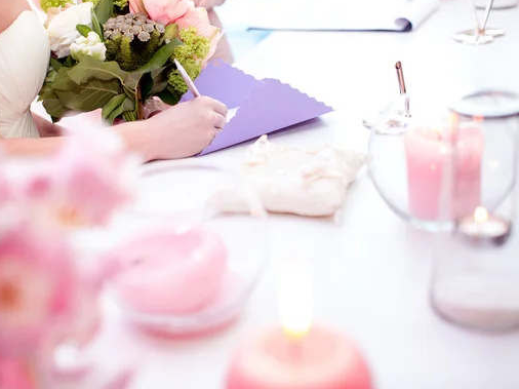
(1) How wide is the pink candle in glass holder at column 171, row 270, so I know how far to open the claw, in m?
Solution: 0.069 metres
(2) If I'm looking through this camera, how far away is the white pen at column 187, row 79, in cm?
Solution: 128.0 centimetres
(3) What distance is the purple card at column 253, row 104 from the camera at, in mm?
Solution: 1260 millimetres
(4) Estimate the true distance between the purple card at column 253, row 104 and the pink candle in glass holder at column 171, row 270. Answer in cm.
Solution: 41.4 centimetres
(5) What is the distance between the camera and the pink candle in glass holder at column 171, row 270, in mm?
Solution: 885 millimetres
